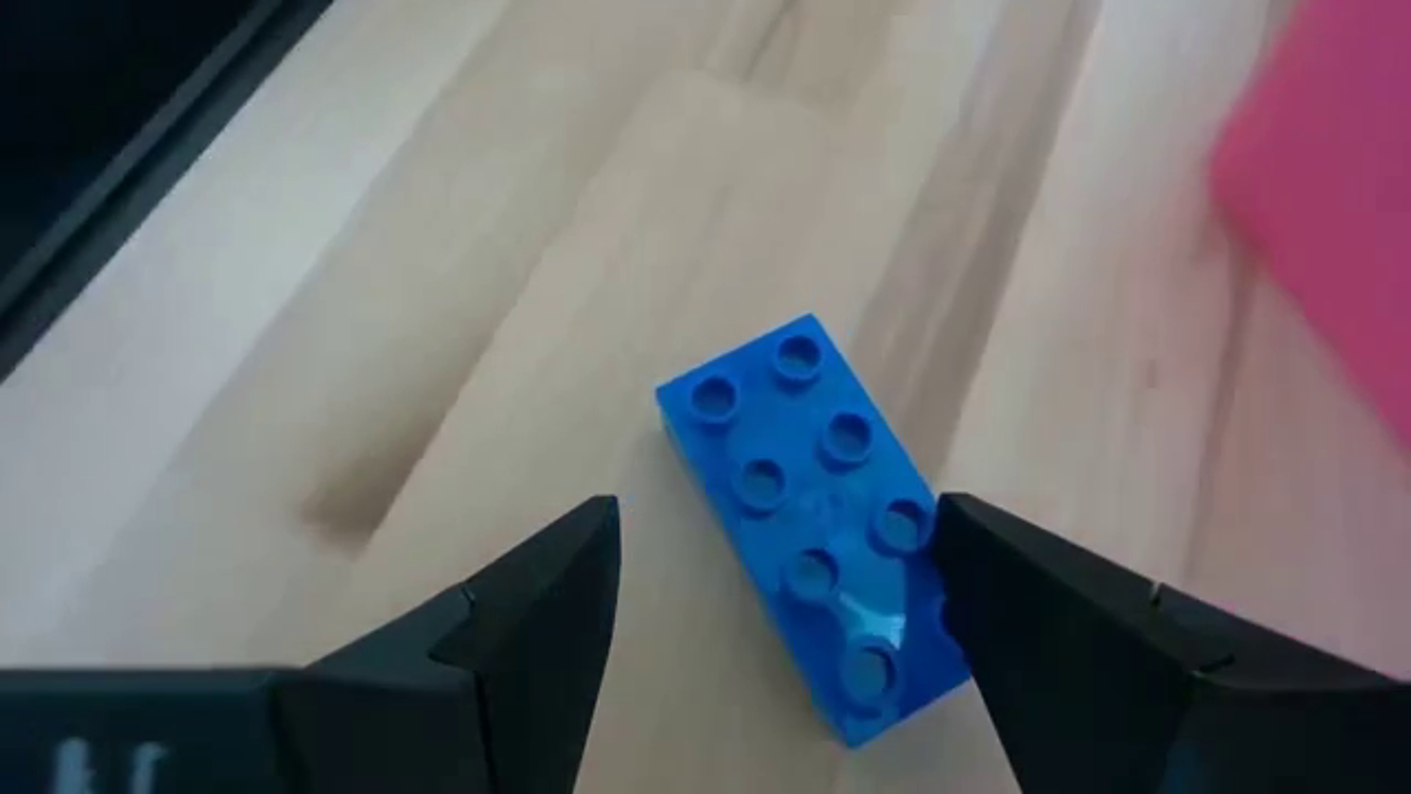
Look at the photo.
### what length is the blue block
Use centimetres. A rough figure will do. Return JSON.
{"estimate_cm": 6}

### To grasp the blue block, what opening width is needed (centimetres)? A rough figure will do. Return JSON.
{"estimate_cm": 3}

